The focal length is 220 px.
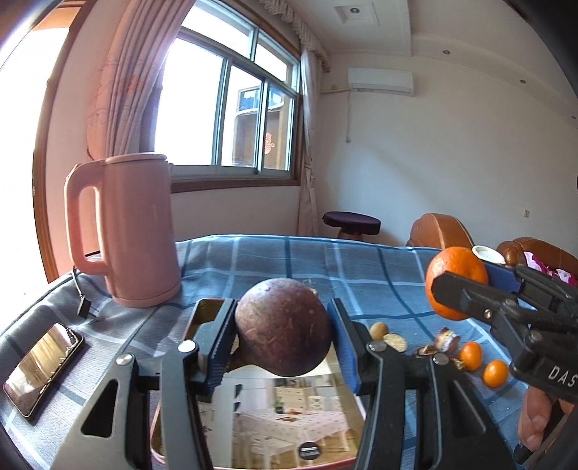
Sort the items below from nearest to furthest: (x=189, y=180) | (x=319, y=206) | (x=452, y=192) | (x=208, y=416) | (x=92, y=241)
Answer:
(x=208, y=416) → (x=92, y=241) → (x=189, y=180) → (x=452, y=192) → (x=319, y=206)

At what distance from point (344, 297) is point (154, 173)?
358 millimetres

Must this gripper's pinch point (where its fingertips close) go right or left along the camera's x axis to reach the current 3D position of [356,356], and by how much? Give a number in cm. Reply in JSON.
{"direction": "right", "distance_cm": 2.8}

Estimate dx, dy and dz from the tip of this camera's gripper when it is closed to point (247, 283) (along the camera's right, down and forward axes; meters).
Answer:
(-0.061, 0.029, 0.247)

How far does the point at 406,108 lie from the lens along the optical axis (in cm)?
186.7

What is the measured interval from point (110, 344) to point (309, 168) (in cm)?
246.6

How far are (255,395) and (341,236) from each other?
7.003 ft

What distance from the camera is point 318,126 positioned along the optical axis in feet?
7.974

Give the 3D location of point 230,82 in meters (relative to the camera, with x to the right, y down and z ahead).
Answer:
(-0.388, -1.233, 1.283)

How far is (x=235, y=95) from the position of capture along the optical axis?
1.388m

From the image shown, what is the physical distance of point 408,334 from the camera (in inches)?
10.55

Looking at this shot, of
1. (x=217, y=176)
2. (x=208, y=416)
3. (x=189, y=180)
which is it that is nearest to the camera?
(x=208, y=416)

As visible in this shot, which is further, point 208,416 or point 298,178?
point 298,178

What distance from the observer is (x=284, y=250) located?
444 mm

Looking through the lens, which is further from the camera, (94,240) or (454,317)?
(94,240)

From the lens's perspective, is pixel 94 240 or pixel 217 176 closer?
pixel 94 240

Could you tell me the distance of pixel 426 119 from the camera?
179.7 cm

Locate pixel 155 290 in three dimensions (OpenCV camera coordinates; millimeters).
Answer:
(-198, 67, 299)

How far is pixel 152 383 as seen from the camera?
0.061 m

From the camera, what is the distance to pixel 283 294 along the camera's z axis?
0.313 feet

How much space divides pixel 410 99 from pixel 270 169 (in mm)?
1875

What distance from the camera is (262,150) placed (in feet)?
5.882

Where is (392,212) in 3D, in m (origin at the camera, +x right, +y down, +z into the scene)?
(1.263, -0.409, 2.306)

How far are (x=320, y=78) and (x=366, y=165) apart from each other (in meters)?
1.247

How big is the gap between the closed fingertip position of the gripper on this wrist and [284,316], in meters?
0.043

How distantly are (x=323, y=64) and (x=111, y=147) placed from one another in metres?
2.629

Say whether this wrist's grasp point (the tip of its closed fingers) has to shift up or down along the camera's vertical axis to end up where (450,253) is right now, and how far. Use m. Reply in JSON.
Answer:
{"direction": "up", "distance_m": 0.031}
